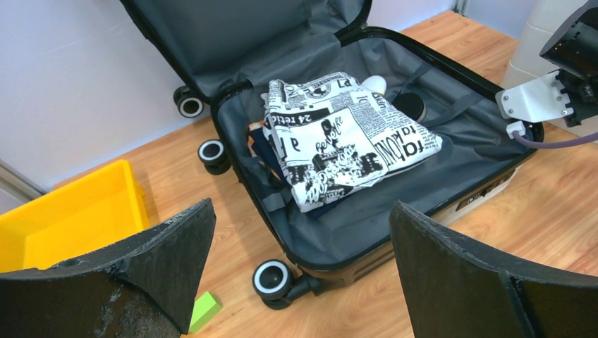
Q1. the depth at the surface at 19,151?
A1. 59.4cm

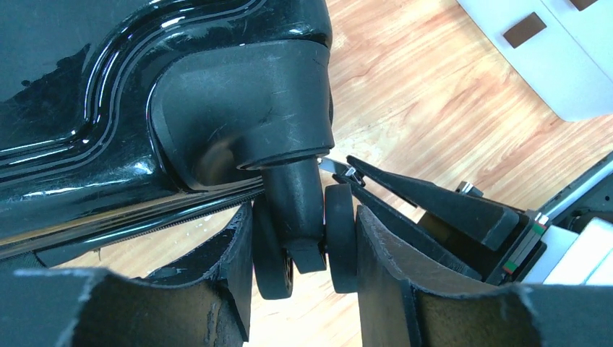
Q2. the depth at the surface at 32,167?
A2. 10.5cm

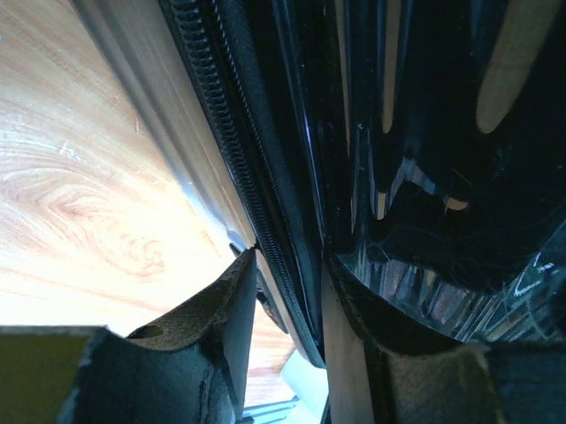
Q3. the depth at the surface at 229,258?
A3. 32.1cm

